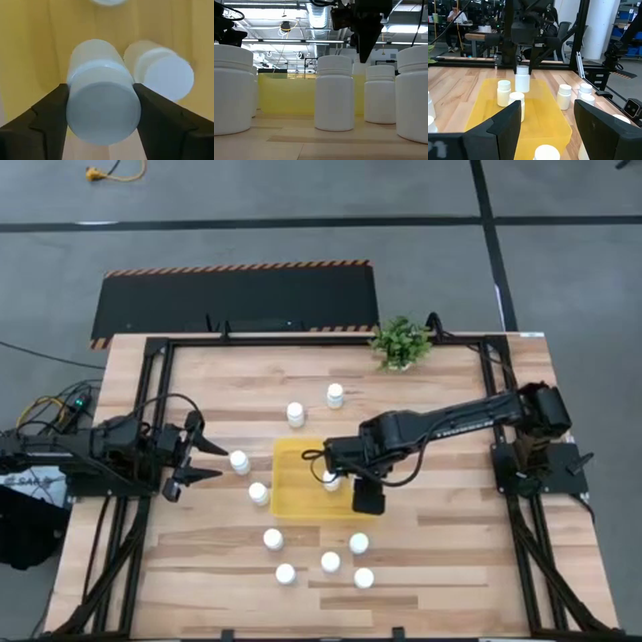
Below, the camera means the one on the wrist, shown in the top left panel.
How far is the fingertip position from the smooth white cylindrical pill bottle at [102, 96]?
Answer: 0.8 inches.
